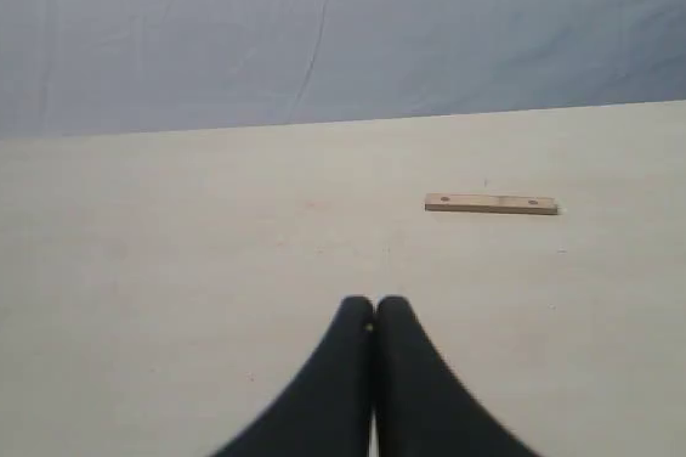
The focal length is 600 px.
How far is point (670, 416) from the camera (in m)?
0.330
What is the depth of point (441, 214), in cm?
52.0
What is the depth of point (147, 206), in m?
0.553
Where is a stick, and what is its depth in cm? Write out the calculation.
Position in the image: (489, 204)
Edge pixels: (424, 201), (557, 206)
Size in pixels = √((557 − 424)² + (206 − 201)²) = 133 px
Actual size ≈ 11.5 cm
Distance from the camera = focal length × actual size / size in pixels = 600 × 11.5 / 133 = 51.9 cm
